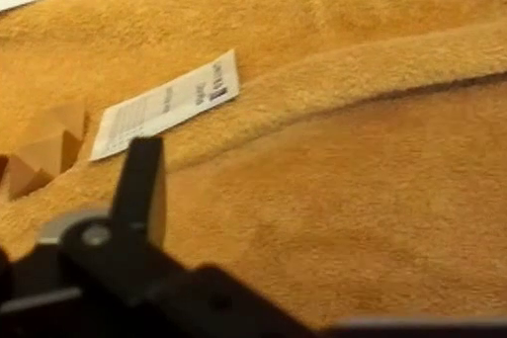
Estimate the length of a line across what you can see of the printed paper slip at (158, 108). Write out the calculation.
Physical size ≈ 8.1 cm
Opposite edges: (93, 140), (237, 72)
Size in pixels = √((237 − 93)² + (140 − 72)²) = 159 px
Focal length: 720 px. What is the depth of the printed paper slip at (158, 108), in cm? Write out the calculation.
Distance from the camera = focal length × physical size / size in pixels = 720 × 8.1 / 159 = 36.7 cm
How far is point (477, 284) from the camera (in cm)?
27.0
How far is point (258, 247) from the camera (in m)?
0.31
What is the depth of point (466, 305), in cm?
26.7
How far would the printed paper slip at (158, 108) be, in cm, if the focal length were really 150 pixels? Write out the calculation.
Distance from the camera = focal length × physical size / size in pixels = 150 × 8.1 / 159 = 7.6 cm
